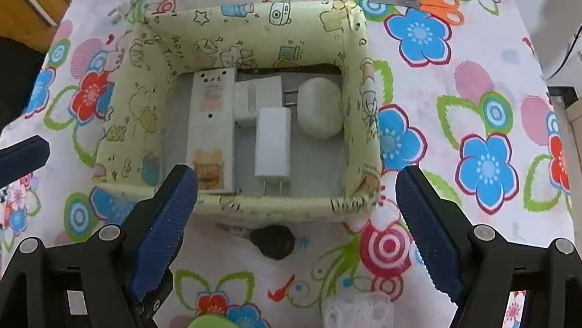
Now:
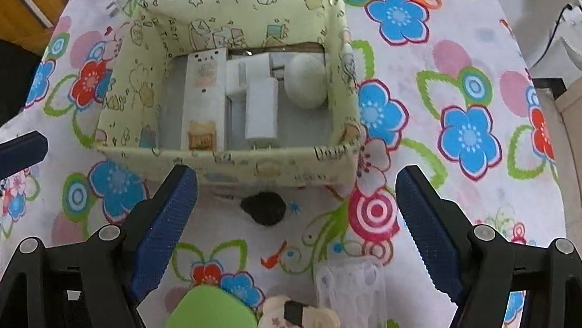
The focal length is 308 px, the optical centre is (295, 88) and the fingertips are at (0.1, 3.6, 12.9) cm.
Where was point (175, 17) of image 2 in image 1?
[179, 35]
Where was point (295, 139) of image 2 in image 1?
[307, 172]
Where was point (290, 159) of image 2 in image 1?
[303, 211]
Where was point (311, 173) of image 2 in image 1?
[325, 216]
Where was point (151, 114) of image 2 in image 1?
[154, 139]
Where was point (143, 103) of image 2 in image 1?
[145, 129]
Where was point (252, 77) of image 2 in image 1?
[262, 103]
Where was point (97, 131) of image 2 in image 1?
[96, 165]
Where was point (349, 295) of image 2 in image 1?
out of view
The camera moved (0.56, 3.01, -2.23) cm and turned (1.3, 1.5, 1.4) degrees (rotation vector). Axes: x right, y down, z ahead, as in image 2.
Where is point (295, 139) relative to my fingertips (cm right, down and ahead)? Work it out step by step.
Match in image 1: (307, 172)
Lens distortion: small
Corrected for the turn = (307, 172) rotated by (-1.3, -1.5, -1.4) degrees = (301, 179)
Shift in y = 179 − 139 = 40 px
Pixels from centre = 179 − 88 = 91 px
Depth = (focal length × move down − pixels from centre × move ahead) / shift = (308 × 3.01 − 91 × (-2.23)) / 40 = (927.08 − (-202.93)) / 40 = 1130.01 / 40 = 28.3 cm
Right of the camera = (x − centre x) × depth / focal length = (295 − 295) × 28.3 / 308 = 0.0 cm
Down from the camera = (y − centre y) × depth / focal length = (139 − 88) × 28.3 / 308 = 4.7 cm
Offset = (right, down, depth) − fingertips = (0.0, 4.7, 28.3) − (0.1, 3.6, 12.9) = (-0.1, 1.1, 15.4) cm
If I closed now, would that point be between the fingertips? no
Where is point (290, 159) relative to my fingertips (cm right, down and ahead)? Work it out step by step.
Match in image 1: (303, 211)
Lens distortion: too large to triangulate
Estimated depth ≈ 18.7 cm
Right of the camera = (x − centre x) × depth / focal length = (290 − 295) × 18.7 / 308 = -0.3 cm
Down from the camera = (y − centre y) × depth / focal length = (159 − 88) × 18.7 / 308 = 4.3 cm
Offset = (right, down, depth) − fingertips = (-0.3, 4.3, 18.7) − (0.1, 3.6, 12.9) = (-0.4, 0.7, 5.8) cm
If I closed now, would that point be between the fingertips? no
